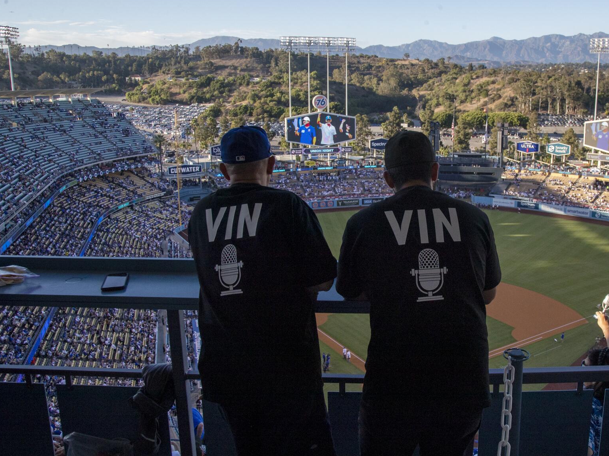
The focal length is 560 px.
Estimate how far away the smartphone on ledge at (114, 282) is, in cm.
279.7
